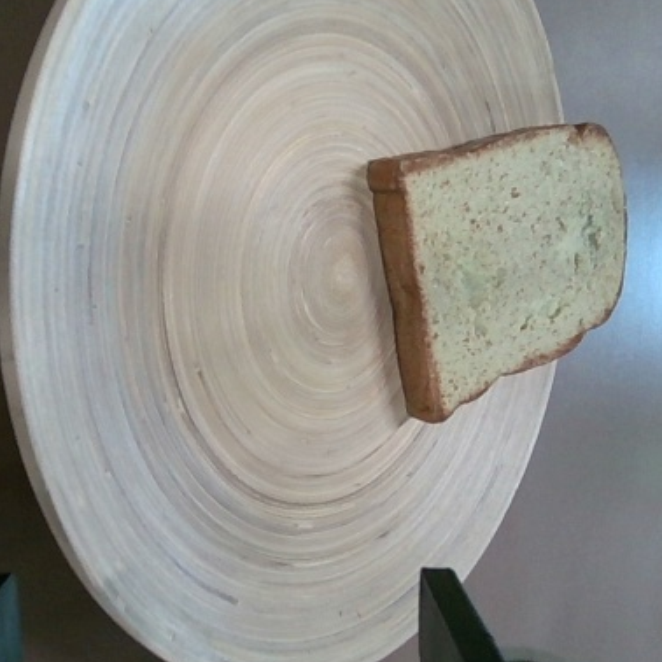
**Question:** Must the end effector translate rightward to align with the bread at (501, 228)?
**Answer:** yes

**Question:** vertical offset of the bread at (501, 228) from the tool axis in the tool frame? I need it in metres.
**Answer:** 0.094 m up

**Question:** Tell me whether the jaws would still fall short of the bread at (501, 228) once pushed 0.26 m along their axis.
**Answer:** no

